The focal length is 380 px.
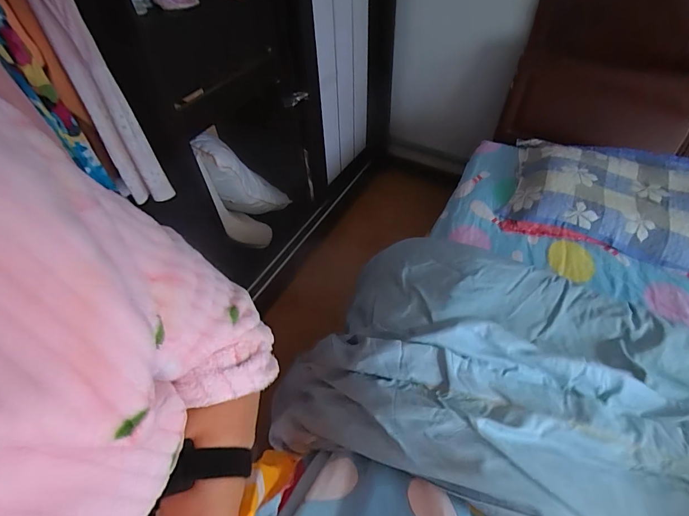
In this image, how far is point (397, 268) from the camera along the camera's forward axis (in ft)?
3.13

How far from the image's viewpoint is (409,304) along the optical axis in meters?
0.82

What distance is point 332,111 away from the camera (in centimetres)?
143.5

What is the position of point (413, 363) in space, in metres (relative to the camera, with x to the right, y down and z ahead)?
(0.110, 0.162, 0.589)

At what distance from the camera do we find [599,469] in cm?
54.4

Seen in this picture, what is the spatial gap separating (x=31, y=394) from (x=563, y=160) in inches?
52.35

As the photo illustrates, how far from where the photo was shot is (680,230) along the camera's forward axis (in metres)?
0.95

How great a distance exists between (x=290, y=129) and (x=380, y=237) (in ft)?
2.23

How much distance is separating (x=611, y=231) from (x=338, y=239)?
3.593 ft

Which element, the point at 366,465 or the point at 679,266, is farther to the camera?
the point at 679,266

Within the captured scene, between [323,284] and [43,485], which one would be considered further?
[323,284]

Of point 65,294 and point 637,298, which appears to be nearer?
point 65,294

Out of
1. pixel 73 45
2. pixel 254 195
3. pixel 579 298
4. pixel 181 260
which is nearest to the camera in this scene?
pixel 181 260

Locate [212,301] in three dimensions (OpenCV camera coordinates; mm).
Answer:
(-104, 34, 316)

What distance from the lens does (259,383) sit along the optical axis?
0.34 metres

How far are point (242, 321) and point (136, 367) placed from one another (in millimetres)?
131

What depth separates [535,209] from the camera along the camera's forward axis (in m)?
1.06

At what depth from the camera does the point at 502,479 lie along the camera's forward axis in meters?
0.47

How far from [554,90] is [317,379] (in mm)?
1297

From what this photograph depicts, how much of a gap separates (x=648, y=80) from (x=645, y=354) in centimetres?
94.4

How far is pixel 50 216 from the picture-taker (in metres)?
0.17

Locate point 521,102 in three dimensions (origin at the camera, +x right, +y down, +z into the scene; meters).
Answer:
(0.658, -0.576, 1.314)

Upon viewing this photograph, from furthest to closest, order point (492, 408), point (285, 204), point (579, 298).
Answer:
1. point (285, 204)
2. point (579, 298)
3. point (492, 408)
